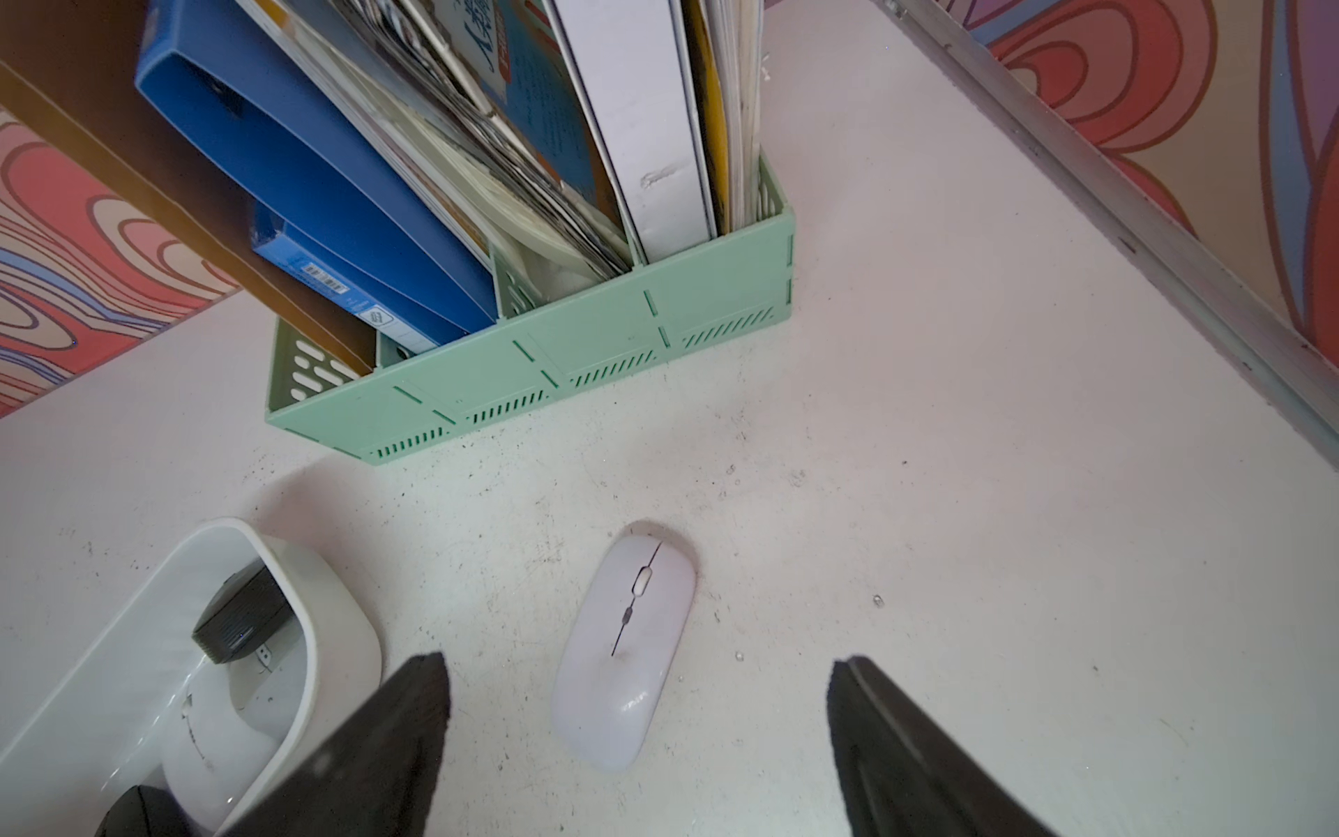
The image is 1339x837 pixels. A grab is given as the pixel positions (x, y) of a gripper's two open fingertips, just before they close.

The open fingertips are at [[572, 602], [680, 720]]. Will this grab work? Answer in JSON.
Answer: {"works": true}

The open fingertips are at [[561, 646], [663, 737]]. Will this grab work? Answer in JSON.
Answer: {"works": true}

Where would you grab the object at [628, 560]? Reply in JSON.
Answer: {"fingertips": [[569, 614], [690, 683]]}

